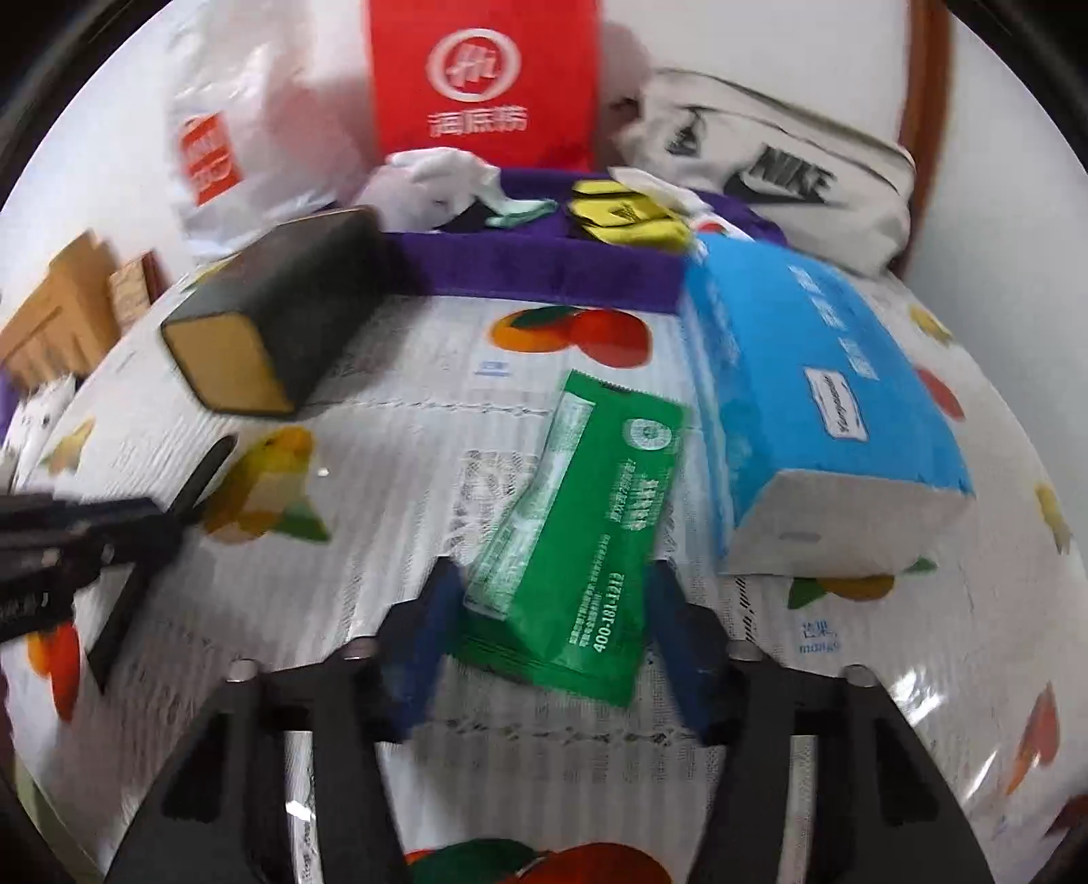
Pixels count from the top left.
To approach the blue tissue pack at 817,409 from the side facing the green packet at 585,538, do I come in from the left or right, in the camera view?
Left
With x increasing toward the image's left edge, which of the blue tissue pack at 817,409 or the green packet at 585,538 has the smaller x?
The blue tissue pack
